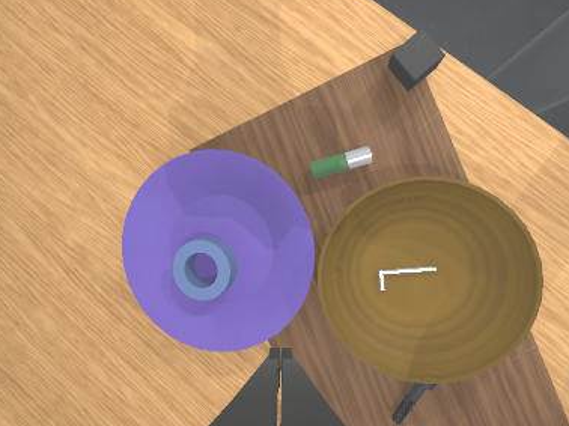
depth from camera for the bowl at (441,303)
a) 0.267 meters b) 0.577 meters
a)
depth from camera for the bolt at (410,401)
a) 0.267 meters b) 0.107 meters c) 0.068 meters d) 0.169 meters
a)
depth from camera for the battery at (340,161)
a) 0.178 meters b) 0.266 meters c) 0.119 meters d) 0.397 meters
b)
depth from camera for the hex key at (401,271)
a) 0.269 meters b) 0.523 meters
a)
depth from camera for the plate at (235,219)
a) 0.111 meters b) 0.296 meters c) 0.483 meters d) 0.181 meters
b)
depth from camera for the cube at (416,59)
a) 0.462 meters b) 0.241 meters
b)
